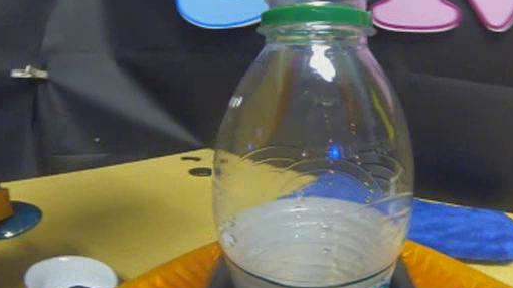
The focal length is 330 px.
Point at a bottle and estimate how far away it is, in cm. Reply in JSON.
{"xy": [315, 165], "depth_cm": 9.0}
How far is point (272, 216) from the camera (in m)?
0.094
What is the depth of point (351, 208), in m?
0.092
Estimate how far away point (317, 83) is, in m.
0.090
